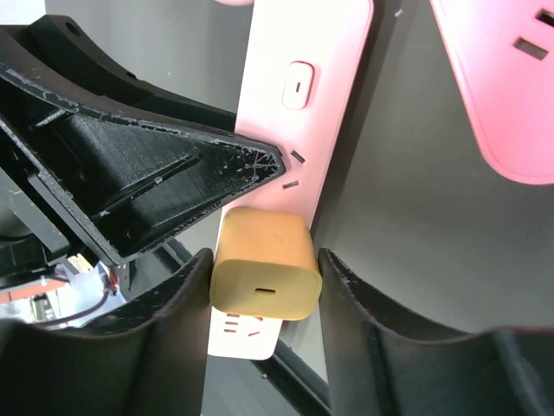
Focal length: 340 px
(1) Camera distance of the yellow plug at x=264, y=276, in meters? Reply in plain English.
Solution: The yellow plug at x=264, y=276 has a depth from the camera of 0.126 m.
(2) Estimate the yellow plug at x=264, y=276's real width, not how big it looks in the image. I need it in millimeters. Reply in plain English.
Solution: From the image, the width of the yellow plug at x=264, y=276 is estimated at 39 mm.
